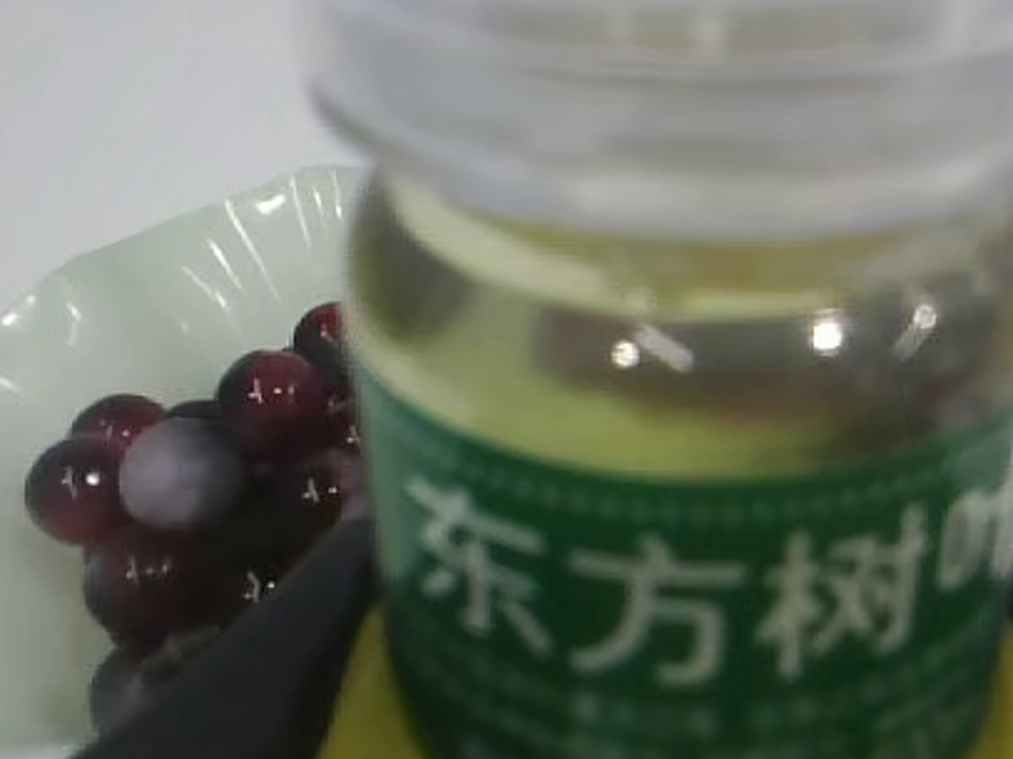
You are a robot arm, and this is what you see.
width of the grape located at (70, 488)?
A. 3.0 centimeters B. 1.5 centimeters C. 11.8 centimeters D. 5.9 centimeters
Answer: B.
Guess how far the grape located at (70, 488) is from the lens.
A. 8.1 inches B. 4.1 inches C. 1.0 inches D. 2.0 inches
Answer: A.
